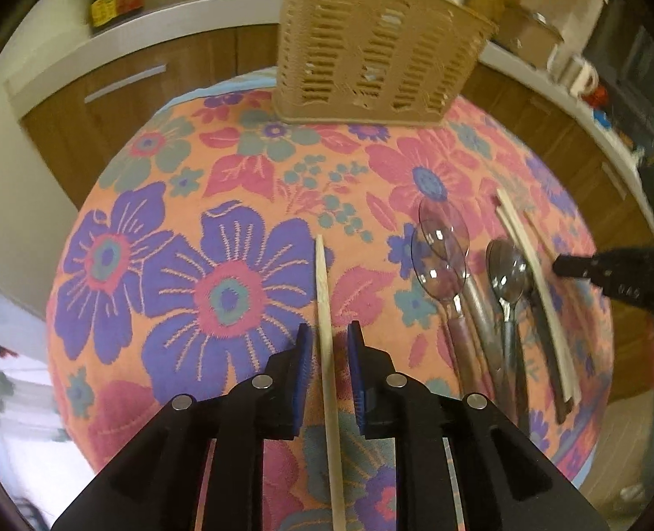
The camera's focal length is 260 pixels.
1. Find the distance between the surface at (350, 471) and the camera. Report lengths in cm.
Close to 10.2 cm.
2. Find the distance between the pale wooden chopstick at (327, 326) and the camera. Report lengths in cm.
Close to 13.2 cm.
3. Find the distance between the beige slotted plastic basket at (373, 57) and the camera. Report lengths in cm.
Close to 15.8 cm.
